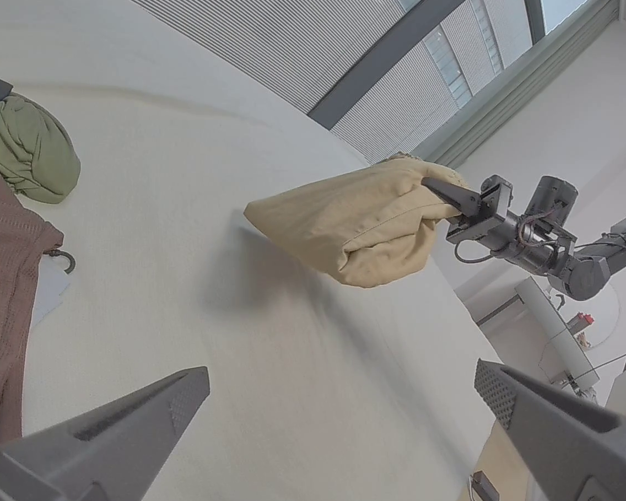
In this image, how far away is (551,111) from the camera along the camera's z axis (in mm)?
1568

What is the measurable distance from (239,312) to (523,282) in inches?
96.46

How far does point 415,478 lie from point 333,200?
1.309 ft

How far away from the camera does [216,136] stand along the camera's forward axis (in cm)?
53.4

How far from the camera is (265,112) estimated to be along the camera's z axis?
0.88 m

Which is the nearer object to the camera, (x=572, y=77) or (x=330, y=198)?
(x=330, y=198)

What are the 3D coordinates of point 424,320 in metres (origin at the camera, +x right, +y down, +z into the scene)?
(0.294, 0.190, 0.722)

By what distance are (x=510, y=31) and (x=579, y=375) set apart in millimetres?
2559

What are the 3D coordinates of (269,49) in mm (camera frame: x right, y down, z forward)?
(-215, -910, 1120)

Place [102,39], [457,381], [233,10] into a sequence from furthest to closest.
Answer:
[233,10], [457,381], [102,39]

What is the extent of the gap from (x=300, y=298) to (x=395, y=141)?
166.5 centimetres

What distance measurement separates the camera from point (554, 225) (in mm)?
302

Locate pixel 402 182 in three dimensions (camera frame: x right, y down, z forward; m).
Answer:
(0.098, -0.074, 0.298)

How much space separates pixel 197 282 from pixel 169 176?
169mm

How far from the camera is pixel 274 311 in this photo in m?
0.38

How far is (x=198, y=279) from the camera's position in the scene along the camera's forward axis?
0.32 metres

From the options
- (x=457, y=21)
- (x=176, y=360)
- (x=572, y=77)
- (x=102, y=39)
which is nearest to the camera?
(x=176, y=360)

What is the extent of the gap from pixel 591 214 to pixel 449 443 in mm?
2681

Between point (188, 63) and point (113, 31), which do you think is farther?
point (188, 63)

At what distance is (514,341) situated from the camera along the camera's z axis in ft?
7.26

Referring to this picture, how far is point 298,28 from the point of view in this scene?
1.08 m

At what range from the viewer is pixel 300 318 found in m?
0.40

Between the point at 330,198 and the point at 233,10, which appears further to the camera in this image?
the point at 233,10
